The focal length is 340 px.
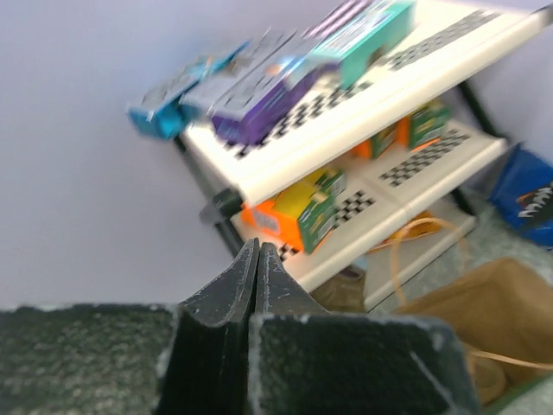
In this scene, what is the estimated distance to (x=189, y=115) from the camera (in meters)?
0.391

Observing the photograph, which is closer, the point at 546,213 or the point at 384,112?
the point at 384,112

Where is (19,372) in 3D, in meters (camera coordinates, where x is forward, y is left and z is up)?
(0.030, 0.023, -0.015)

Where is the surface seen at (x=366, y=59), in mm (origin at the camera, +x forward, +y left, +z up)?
(410, -112, 183)

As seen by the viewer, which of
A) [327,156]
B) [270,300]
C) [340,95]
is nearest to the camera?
[270,300]

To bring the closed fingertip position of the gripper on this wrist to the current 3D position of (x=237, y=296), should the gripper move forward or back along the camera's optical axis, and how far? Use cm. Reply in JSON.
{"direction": "back", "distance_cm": 6.4}

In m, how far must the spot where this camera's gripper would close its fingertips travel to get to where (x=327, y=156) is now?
0.213

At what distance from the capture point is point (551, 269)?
643 millimetres

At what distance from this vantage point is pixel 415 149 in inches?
23.95

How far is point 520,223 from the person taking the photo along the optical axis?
0.649m

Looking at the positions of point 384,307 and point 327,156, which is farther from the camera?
point 384,307

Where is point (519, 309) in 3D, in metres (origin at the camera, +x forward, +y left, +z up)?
(0.400, -0.292, -0.119)

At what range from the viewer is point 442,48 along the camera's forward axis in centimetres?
42.4

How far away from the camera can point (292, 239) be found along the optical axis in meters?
0.495

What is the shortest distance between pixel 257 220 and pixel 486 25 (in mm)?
411

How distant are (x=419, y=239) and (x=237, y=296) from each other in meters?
0.702

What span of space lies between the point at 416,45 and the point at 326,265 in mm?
320

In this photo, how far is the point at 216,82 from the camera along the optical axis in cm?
39.1

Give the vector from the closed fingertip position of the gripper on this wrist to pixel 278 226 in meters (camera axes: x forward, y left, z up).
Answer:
(0.346, -0.011, -0.006)

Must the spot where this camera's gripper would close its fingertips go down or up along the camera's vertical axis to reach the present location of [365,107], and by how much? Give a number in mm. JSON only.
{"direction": "up", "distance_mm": 128}

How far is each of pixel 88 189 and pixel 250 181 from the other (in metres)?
0.266

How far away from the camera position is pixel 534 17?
1.423 feet

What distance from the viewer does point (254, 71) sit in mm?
392

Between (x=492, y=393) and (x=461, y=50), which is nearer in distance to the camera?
(x=461, y=50)

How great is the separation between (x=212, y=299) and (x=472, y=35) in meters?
0.504

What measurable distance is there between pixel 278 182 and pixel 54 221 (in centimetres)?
31.3

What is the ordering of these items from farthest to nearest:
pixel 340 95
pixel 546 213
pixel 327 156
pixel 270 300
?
pixel 546 213 → pixel 340 95 → pixel 327 156 → pixel 270 300
